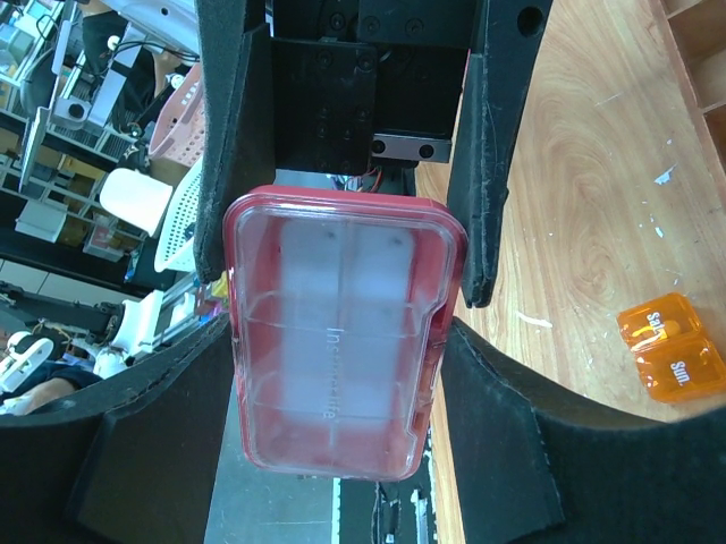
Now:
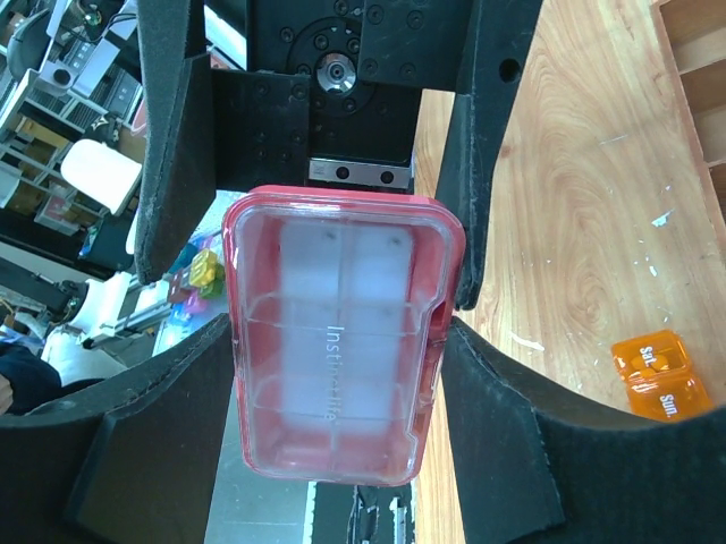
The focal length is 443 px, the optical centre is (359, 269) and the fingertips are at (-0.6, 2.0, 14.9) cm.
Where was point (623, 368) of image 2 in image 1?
[631, 338]
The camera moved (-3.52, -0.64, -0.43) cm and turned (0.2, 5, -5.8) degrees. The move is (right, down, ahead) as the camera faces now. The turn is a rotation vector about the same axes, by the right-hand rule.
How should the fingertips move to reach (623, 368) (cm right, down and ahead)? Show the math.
Same point in image 1: (631, 338)
Lens distortion: small
Corrected for the turn = (631, 338) rotated by (-0.2, -5, 5.8) degrees = (573, 360)
Parallax in x = 573 - 623 = -50 px
Pixels from centre = 573 - 359 = 214 px
Depth = (focal length * move right - pixels from centre * move ahead) / parallax = (443 * (-3.52) - 214 * (-0.43)) / (-50) = (-1559.36 - (-92.02)) / (-50) = -1467.34 / (-50) = 29.3 cm
Right of the camera: about 17.6 cm
Down from the camera: about 6.7 cm
From the fingertips = (right, down, depth) - fingertips = (17.6, 6.7, 29.3) - (-0.6, 2.0, 14.9) = (18.2, 4.7, 14.4) cm
Between the fingers? no
